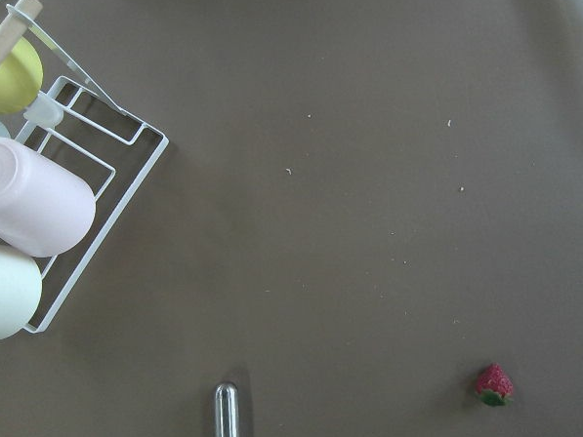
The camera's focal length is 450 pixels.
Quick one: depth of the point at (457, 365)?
Estimated at 17.1 in.
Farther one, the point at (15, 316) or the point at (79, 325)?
The point at (79, 325) sits farther back.
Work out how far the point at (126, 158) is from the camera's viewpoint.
Roughly 18.3 in from the viewpoint.
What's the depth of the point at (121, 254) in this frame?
Depth: 17.8 in.
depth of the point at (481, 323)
About 17.4 in.
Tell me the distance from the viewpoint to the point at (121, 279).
The point at (121, 279) sits about 17.6 in away.
